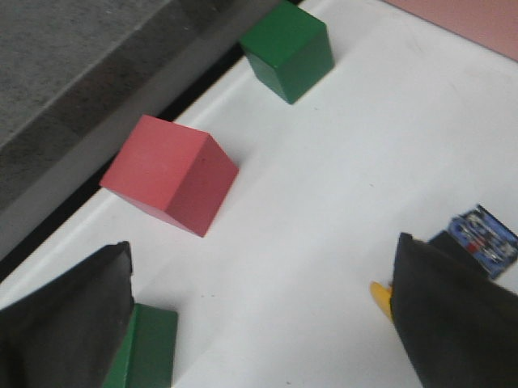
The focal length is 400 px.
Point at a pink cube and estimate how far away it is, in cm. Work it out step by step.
Position in the image: (171, 170)
Edge pixels: (123, 145), (223, 197)
Size in pixels = √((223 − 123)² + (197 − 145)²) = 113 px
Physical size ≈ 8.0 cm
Distance from the camera = focal length × physical size / size in pixels = 400 × 8.0 / 113 = 28.3 cm
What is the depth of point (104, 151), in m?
0.327
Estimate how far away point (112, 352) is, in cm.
9.6
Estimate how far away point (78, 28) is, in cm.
29.7
